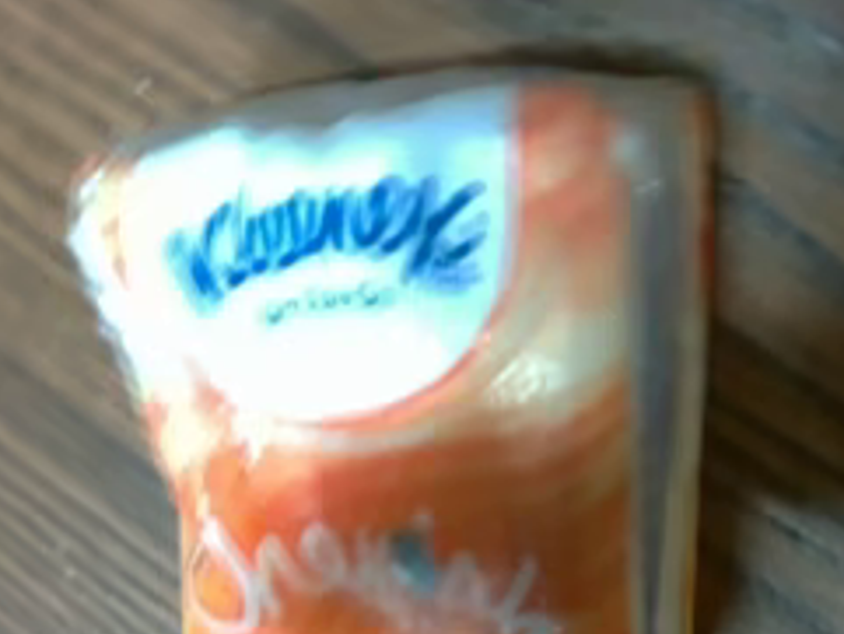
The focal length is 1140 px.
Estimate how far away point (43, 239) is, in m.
0.141
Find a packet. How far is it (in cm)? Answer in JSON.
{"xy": [390, 257], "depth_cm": 8.9}
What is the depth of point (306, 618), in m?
0.104
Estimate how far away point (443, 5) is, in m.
0.112
